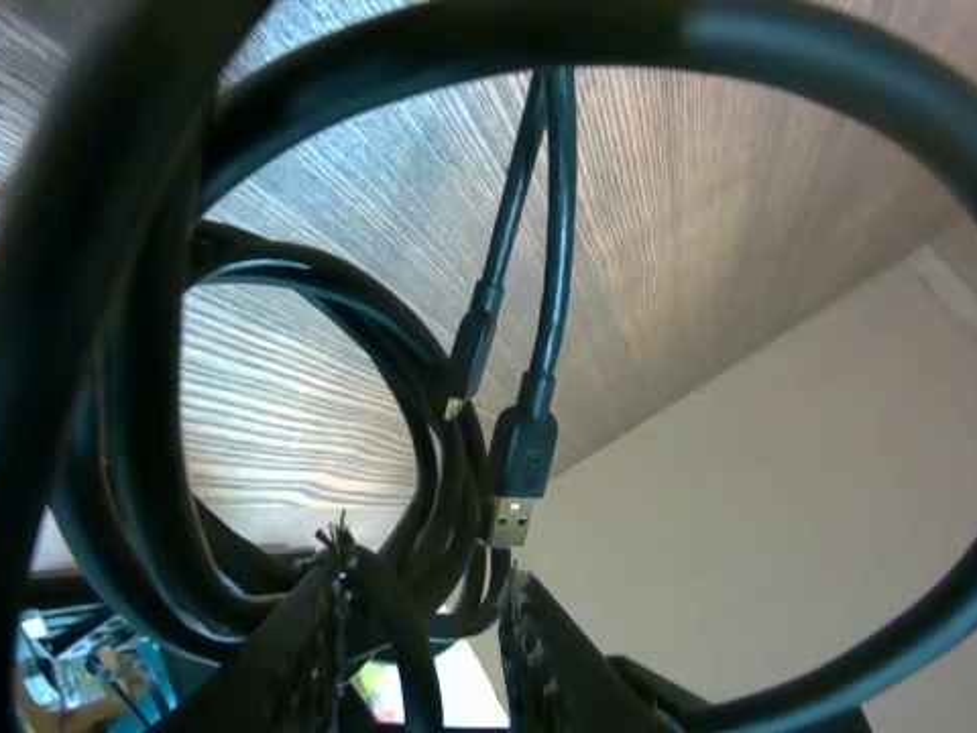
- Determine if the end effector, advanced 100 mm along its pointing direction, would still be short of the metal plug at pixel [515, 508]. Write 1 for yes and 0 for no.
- 0
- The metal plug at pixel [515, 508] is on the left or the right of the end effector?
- From what I can see, right.
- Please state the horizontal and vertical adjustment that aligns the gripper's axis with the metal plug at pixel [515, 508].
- You'd move 21 mm to the right and 28 mm down.
